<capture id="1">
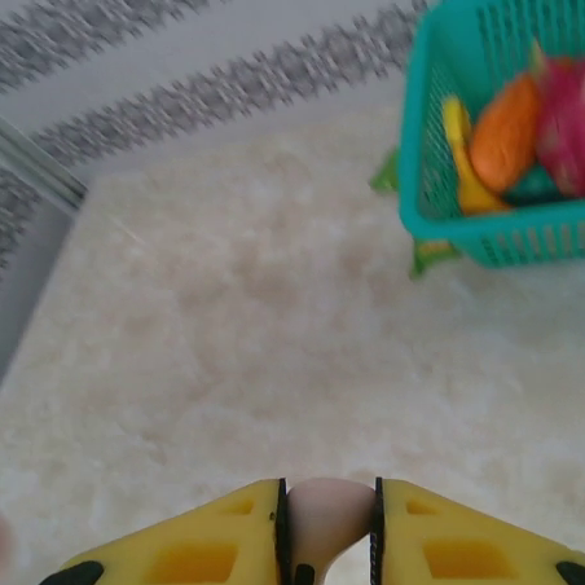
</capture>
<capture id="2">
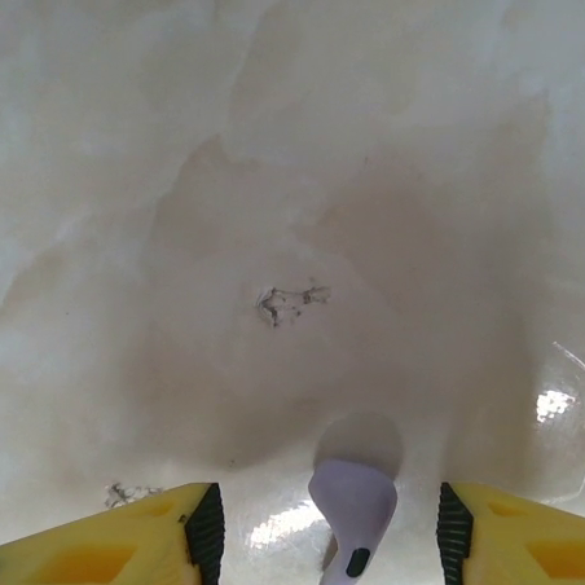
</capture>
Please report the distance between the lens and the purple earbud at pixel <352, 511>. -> Around 92 mm.
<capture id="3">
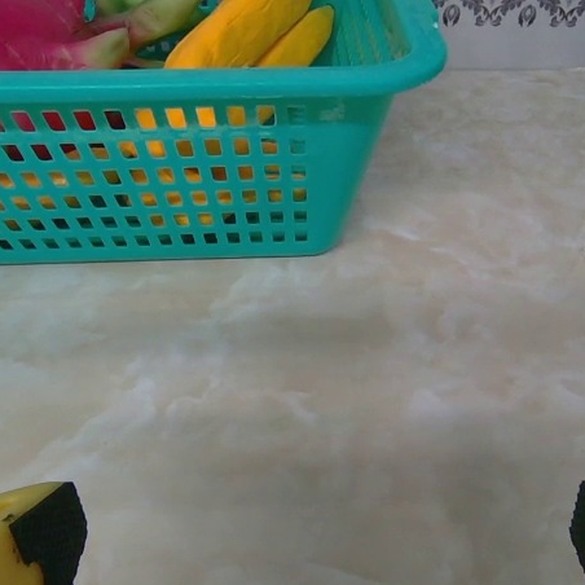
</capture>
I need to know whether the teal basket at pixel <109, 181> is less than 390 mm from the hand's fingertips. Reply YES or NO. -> YES.
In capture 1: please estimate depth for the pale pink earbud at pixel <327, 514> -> Around 85 mm.
